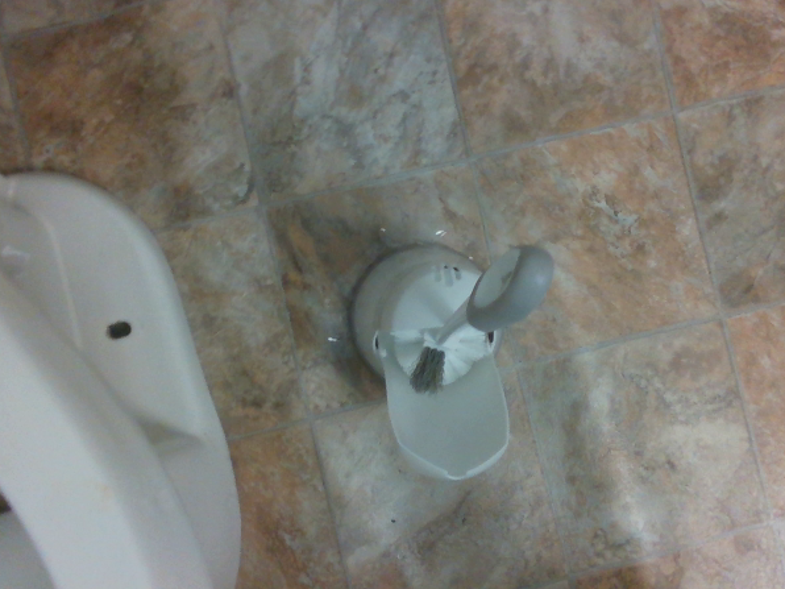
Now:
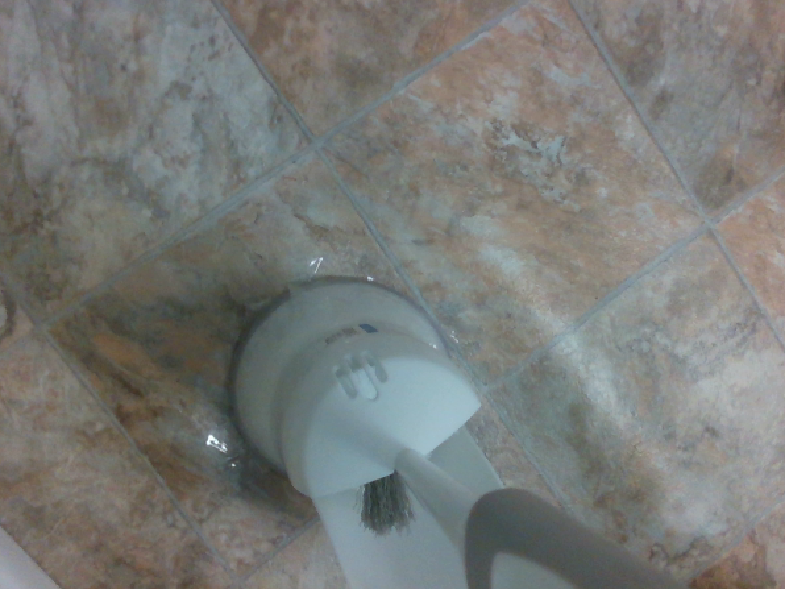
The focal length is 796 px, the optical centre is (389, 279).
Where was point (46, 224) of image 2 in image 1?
[292, 146]
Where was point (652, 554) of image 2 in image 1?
[596, 535]
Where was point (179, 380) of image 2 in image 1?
[328, 272]
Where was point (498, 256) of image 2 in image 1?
[563, 277]
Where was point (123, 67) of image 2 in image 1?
[375, 70]
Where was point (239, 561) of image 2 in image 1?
[315, 406]
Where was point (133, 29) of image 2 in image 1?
[391, 50]
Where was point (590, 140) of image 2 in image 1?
[656, 225]
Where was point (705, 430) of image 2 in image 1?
[666, 462]
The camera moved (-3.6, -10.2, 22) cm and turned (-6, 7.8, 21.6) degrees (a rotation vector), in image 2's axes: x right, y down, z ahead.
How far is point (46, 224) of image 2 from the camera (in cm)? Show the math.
Match in image 1: (292, 146)
Lens distortion: small
With the camera's turn undone = (292, 146) rotated by (6, -7.8, -21.6) degrees = (118, 124)
Shift in y = 124 - 224 = -100 px
Pixels from centre = 124 - 279 = -155 px
Depth = (focal length * move down - pixels from centre * move ahead) / shift = (796 * (-10.2) - (-155) * 22) / (-100) = (-8119.2 - (-3410)) / (-100) = -4709.2 / (-100) = 47.1 cm
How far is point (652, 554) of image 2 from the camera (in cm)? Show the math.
Match in image 1: (596, 535)
Lens distortion: small
With the camera's turn undone = (596, 535) rotated by (6, -7.8, -21.6) degrees = (542, 372)
Shift in y = 372 - 554 = -182 px
Pixels from centre = 372 - 279 = 93 px
Depth = (focal length * move down - pixels from centre * move ahead) / shift = (796 * (-10.2) - 93 * 22) / (-182) = (-8119.2 - 2046) / (-182) = -10165.2 / (-182) = 55.9 cm
